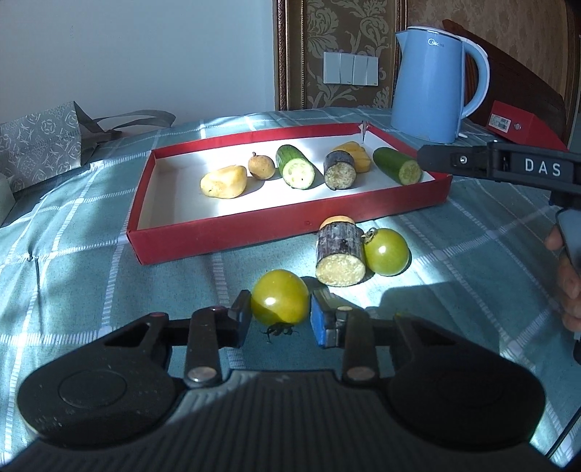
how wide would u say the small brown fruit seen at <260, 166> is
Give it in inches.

1.2in

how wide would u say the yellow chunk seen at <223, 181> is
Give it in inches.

1.2in

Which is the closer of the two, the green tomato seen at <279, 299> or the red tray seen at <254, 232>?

the green tomato

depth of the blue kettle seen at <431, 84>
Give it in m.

0.397m

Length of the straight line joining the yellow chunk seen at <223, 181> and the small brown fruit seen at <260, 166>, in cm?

4.9cm

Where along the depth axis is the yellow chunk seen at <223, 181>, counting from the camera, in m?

0.255m

